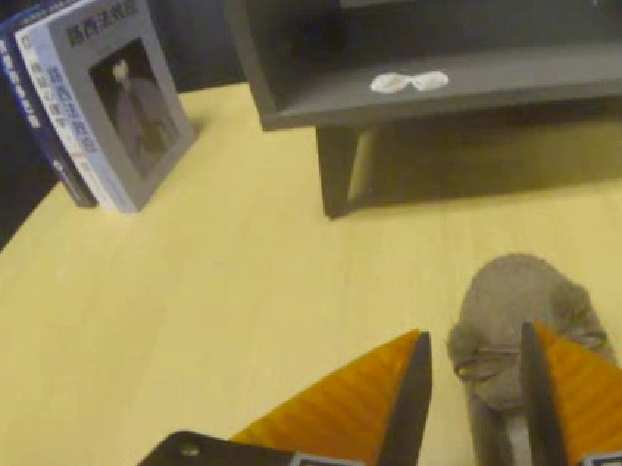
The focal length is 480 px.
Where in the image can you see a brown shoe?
(509, 337)

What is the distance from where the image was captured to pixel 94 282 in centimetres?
44.7

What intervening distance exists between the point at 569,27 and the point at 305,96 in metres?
0.256

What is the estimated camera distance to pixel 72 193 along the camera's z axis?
547 millimetres

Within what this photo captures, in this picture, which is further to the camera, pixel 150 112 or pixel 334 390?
pixel 150 112

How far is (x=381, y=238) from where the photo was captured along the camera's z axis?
1.295 ft

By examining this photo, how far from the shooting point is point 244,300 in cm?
38.2

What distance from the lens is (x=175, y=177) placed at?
0.564 meters

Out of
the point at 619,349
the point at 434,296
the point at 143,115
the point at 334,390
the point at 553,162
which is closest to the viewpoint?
the point at 334,390

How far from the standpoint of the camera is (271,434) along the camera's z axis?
0.334 ft

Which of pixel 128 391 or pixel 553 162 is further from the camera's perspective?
pixel 553 162

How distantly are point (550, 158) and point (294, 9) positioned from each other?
285mm

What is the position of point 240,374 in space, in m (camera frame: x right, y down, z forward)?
(-0.056, 0.114, 0.328)

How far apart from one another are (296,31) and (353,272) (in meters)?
0.228

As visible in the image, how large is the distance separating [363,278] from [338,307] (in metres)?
0.034

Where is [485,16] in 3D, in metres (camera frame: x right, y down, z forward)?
(0.168, -0.252, 0.418)

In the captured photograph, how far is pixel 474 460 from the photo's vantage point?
233mm

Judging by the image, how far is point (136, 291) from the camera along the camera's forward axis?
42.3cm
